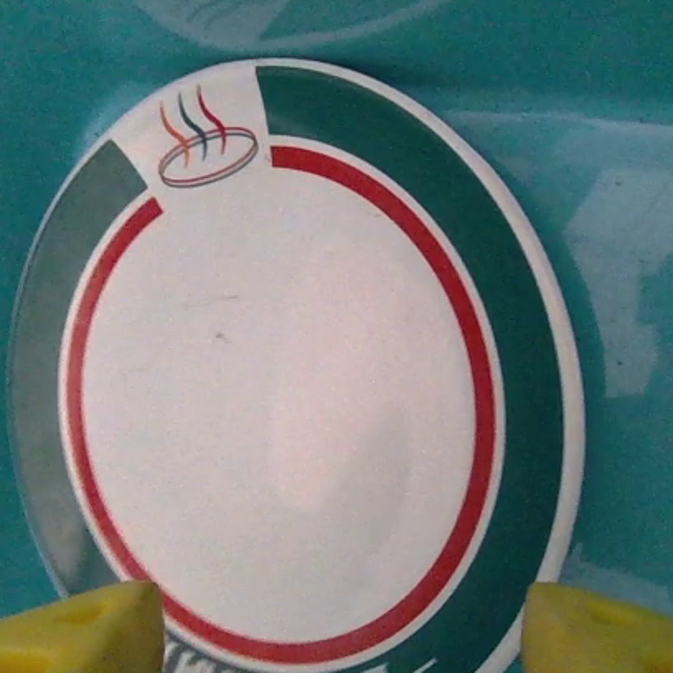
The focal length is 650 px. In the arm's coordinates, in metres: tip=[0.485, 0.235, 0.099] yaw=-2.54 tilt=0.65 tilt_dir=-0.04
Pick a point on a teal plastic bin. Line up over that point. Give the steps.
Teal plastic bin: at (672, 129)
Spot straight below the gripper: (480, 514)
Gap right in the image ≈ 0.034 m
Gap up in the image ≈ 0.082 m
Image right, in the arm's axes = (cos(yaw), sin(yaw)) = (cos(-2.54), sin(-2.54)) = (-0.824, -0.566)
Image up, in the arm's axes = (-sin(yaw), cos(yaw)) = (0.566, -0.824)
Move = gap right * image right + gap up * image up = 0.034 * (-0.824, -0.566) + 0.082 * (0.566, -0.824) = (0.018, -0.087) m
New position = tip + move = (0.485, 0.235) + (0.018, -0.087) = (0.503, 0.148) m
Length of the move = sqrt(0.018^2 + (-0.087)^2) = 0.089 m
Lined up already (within 0.02 m)? 0.089 >= 0.02, so no
